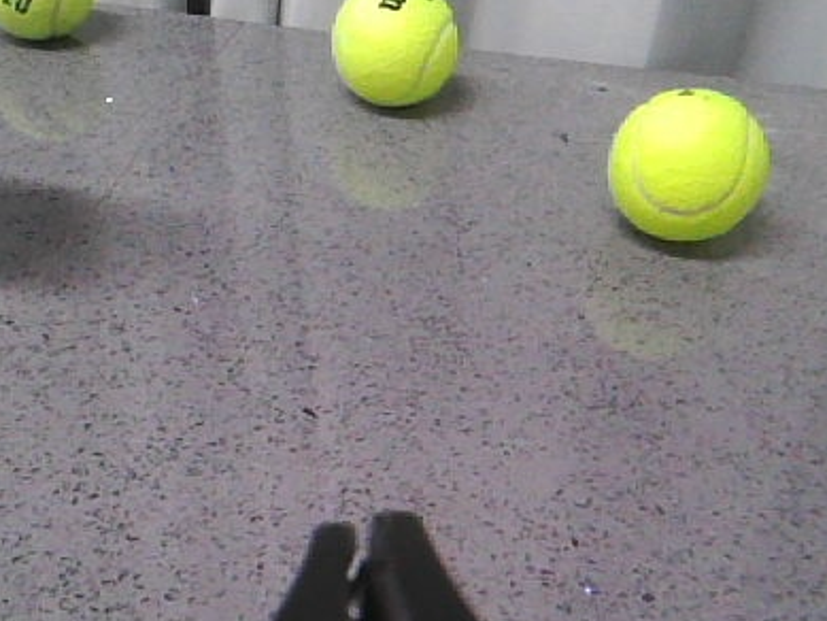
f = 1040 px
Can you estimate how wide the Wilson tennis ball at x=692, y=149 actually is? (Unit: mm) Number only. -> 67
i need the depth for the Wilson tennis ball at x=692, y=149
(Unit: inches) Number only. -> 17.3
